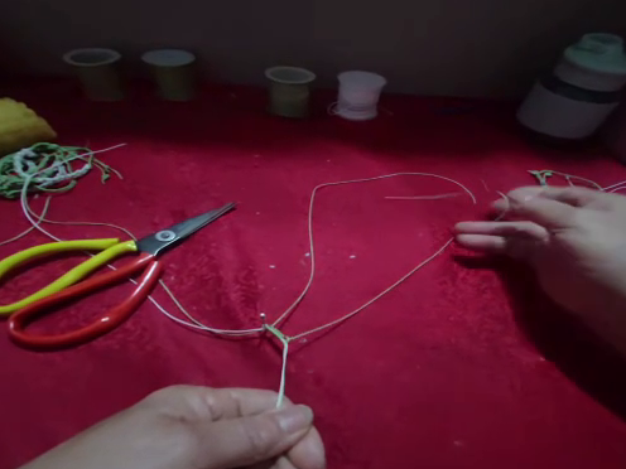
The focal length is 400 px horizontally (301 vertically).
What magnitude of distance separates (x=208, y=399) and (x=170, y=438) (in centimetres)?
3.0

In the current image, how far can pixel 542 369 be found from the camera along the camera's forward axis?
0.214 metres

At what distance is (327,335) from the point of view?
0.224m

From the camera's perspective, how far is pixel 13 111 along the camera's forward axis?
1.033ft

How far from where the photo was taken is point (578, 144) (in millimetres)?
400

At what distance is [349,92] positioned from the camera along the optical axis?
404 millimetres

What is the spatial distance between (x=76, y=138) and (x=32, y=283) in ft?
0.617

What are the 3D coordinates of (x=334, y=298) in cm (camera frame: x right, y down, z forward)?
(1.4, 5.3, 24.5)

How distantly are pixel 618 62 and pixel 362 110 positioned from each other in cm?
22.3

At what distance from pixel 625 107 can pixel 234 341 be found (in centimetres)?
44.8

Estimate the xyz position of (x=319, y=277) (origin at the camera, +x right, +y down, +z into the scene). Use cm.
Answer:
(0.5, 3.7, 25.6)

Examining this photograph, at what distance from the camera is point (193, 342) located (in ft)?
0.713

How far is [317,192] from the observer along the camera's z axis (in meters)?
0.320

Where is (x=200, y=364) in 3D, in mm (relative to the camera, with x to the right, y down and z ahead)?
(-58, 90, 207)

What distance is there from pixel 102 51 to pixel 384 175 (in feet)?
1.021

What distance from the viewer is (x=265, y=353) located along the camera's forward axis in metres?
0.213

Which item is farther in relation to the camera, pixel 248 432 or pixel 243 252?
pixel 243 252

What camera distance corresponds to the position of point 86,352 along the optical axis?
8.32 inches

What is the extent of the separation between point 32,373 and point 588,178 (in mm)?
450
